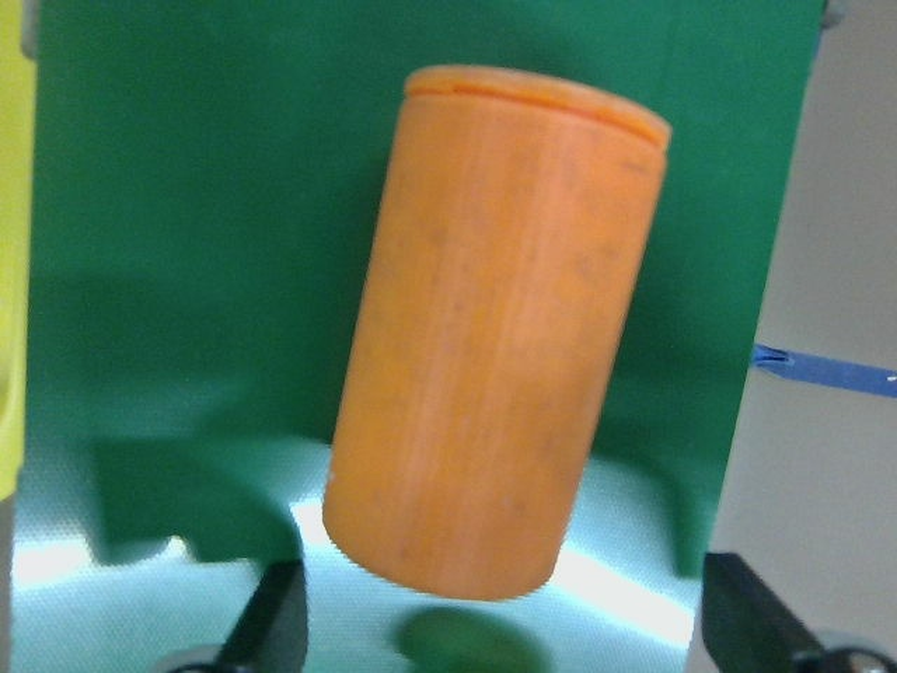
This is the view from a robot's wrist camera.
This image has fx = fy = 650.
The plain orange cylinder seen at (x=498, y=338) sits 81 mm from the gripper's fingertips.
